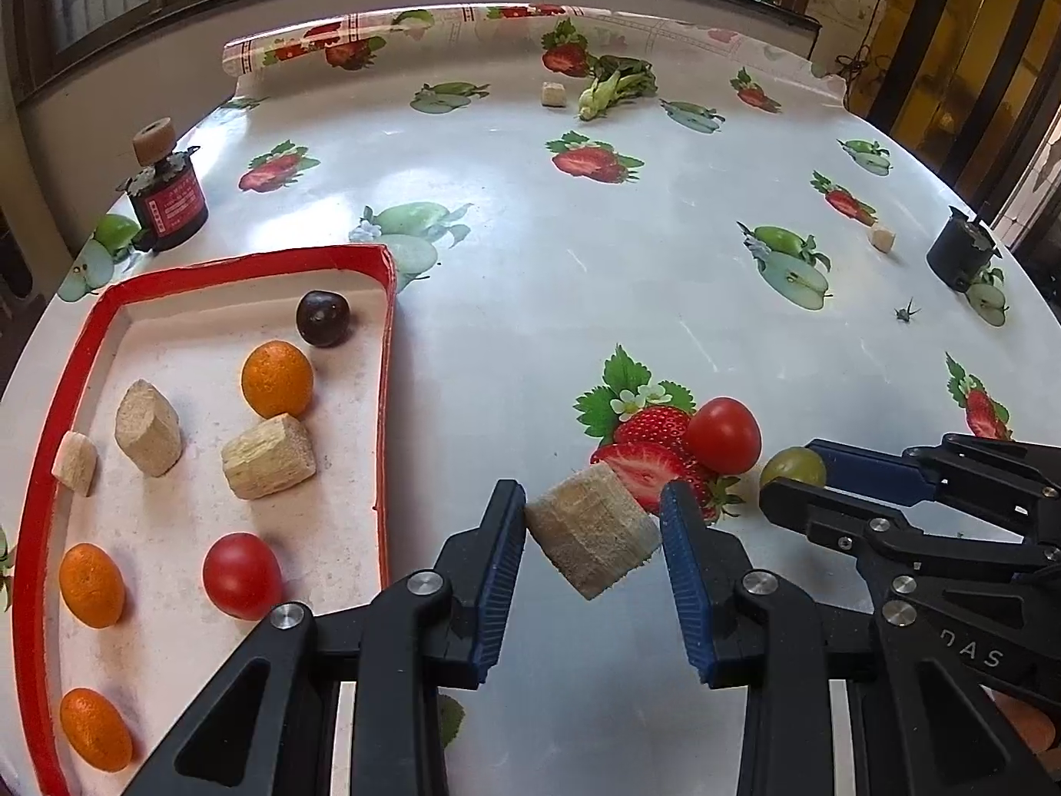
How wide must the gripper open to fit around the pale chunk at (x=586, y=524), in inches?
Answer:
Close to 1.1 in.
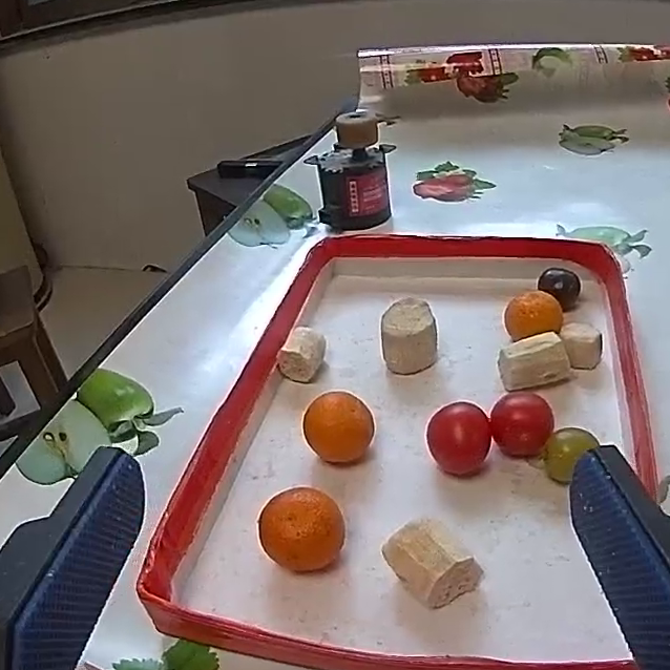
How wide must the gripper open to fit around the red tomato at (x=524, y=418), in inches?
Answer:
Close to 1.2 in.
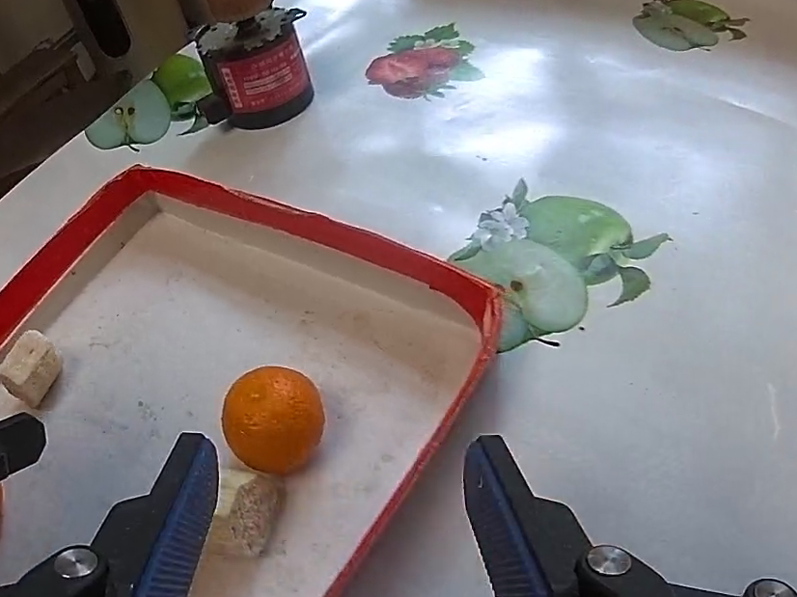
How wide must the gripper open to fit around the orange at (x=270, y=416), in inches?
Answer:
Close to 1.3 in.
